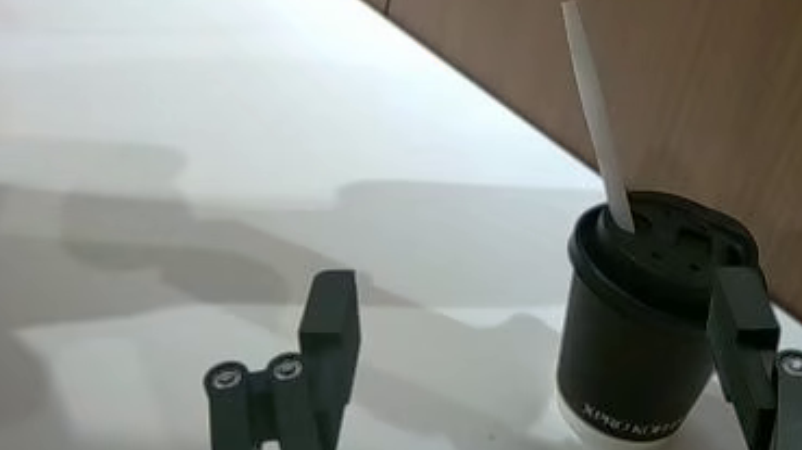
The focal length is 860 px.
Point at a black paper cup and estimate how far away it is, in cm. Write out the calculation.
Pixel: (635, 366)
Endpoints: (587, 437), (683, 199)
Apparent size = sqrt((683 - 587)**2 + (437 - 199)**2) = 257 px
Actual size ~ 12.1 cm
Distance = focal length * actual size / apparent size = 860 * 12.1 / 257 = 40.5 cm
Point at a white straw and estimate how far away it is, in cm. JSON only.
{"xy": [624, 214], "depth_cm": 38.2}
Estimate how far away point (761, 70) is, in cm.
51.6
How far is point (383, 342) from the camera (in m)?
0.439
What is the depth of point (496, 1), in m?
0.692
